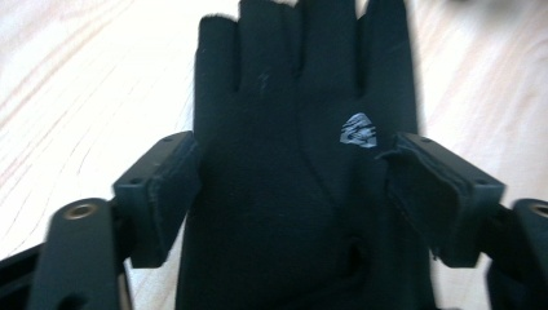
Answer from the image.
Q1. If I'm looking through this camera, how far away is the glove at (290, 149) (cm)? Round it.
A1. 12

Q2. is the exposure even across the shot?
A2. No, the pale surface is very bright on the left while the black item is dark with little detail.

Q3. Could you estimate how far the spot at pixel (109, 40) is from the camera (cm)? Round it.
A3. 15

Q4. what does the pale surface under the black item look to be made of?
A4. light wood or wood-look laminate

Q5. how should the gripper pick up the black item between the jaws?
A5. pinch it gently, it may fold

